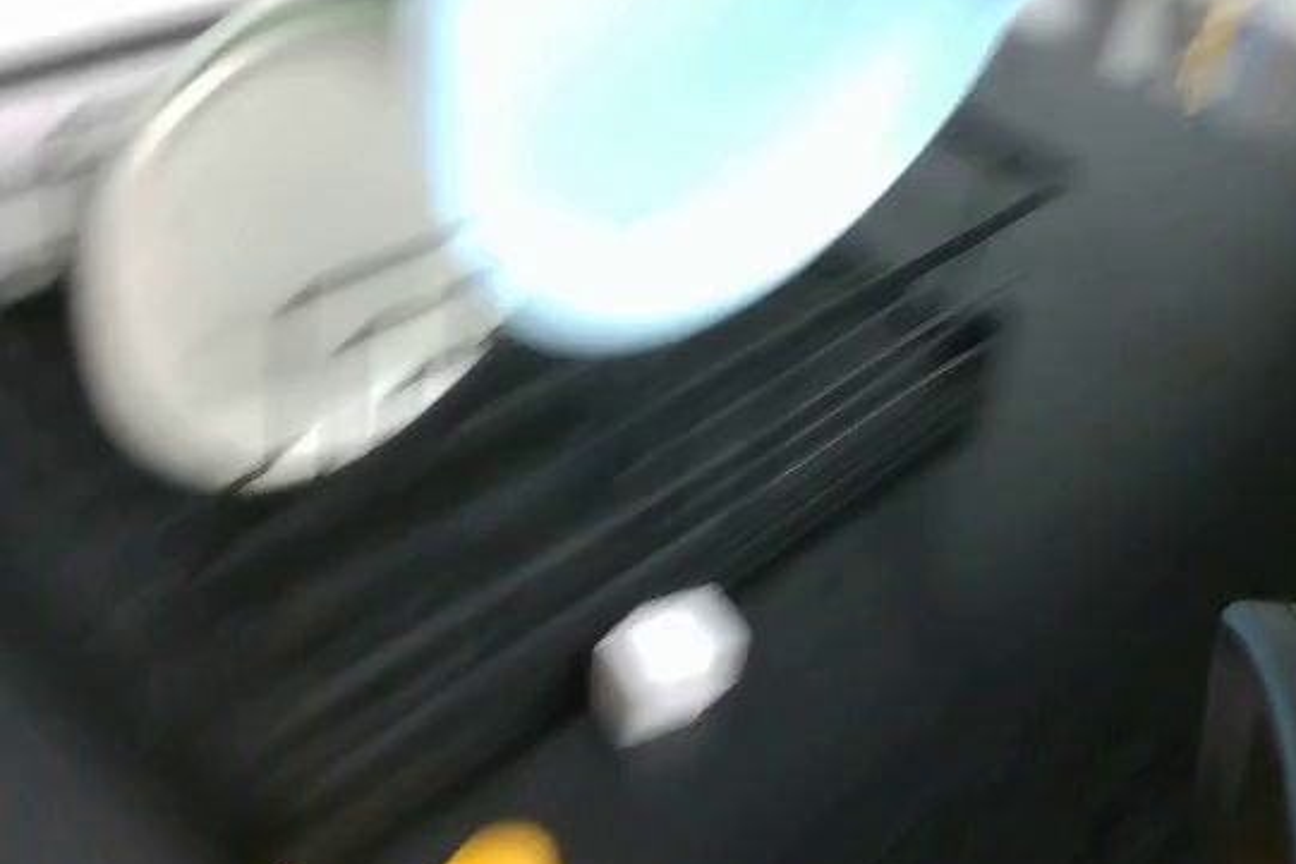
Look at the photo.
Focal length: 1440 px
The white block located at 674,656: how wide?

1.7 inches

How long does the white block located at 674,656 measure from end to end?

2.7 inches

